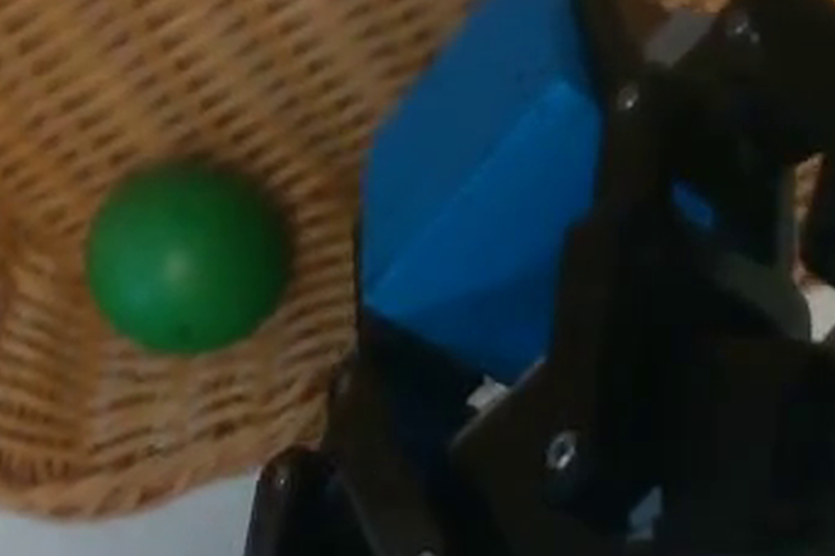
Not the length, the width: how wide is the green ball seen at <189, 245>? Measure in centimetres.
It measures about 4.4 cm.

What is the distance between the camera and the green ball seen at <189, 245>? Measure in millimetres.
316 mm or so.

